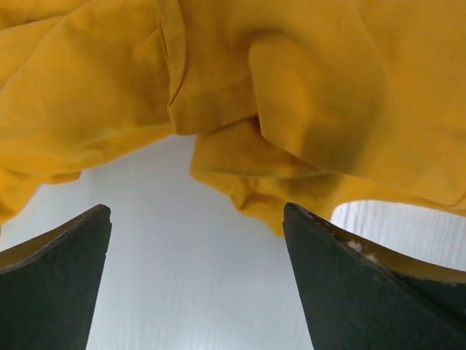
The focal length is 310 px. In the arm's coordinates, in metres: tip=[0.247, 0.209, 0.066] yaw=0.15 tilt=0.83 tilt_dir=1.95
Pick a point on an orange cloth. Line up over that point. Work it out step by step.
Orange cloth: at (333, 94)
Spot straight below the gripper: (217, 196)
Error right in the picture ≈ 0.059 m
Error up in the picture ≈ 0.053 m
Picture right, in the arm's axes = (cos(yaw), sin(yaw)) = (cos(0.15), sin(0.15)) = (0.989, 0.149)
Picture up, in the arm's axes = (-sin(yaw), cos(yaw)) = (-0.149, 0.989)
Move = error right × picture right + error up × picture up = 0.059 × (0.989, 0.149) + 0.053 × (-0.149, 0.989) = (0.050, 0.061) m
New position = tip + move = (0.247, 0.209) + (0.050, 0.061) = (0.297, 0.270) m
Distance to move = √(0.050² + 0.061²) = 0.079 m
Lined up to begin with (within 0.02 m)? 0.079 ≥ 0.02, so no
